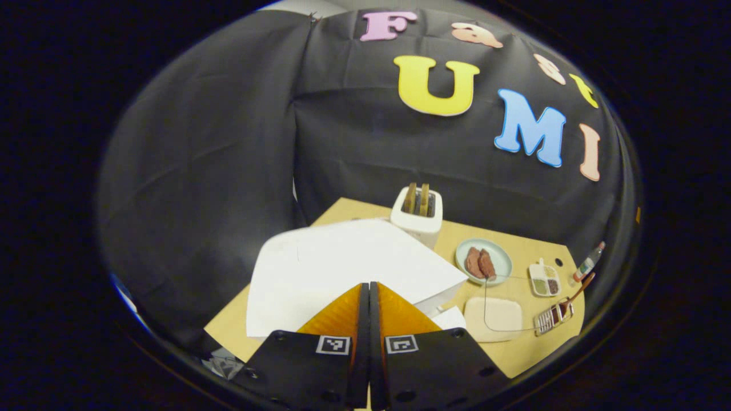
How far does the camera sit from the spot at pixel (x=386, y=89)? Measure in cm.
61.4 centimetres
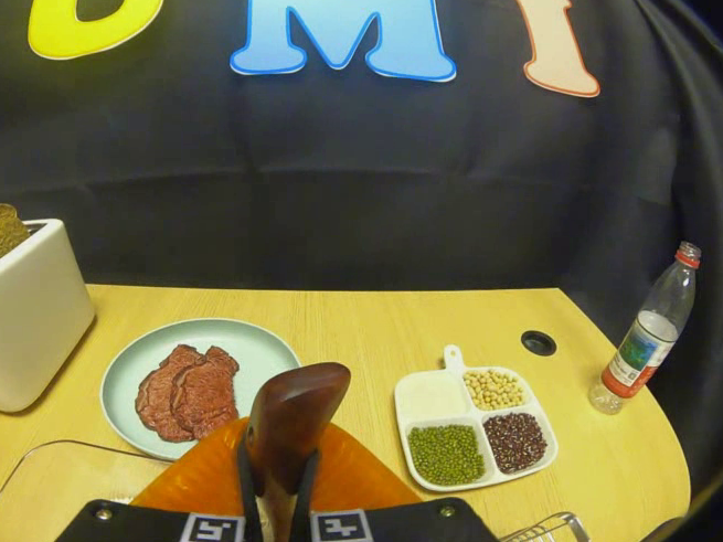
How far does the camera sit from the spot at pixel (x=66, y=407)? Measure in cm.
24.0 centimetres
